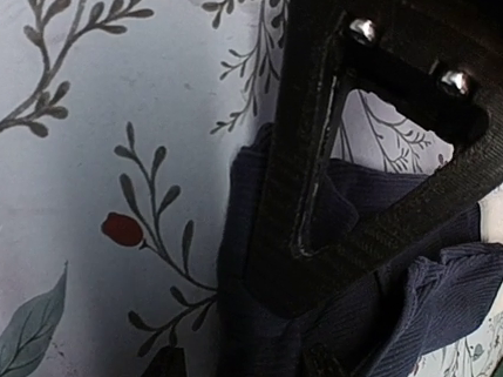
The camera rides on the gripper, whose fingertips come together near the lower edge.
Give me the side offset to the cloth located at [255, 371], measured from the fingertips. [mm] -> Right 3 millimeters
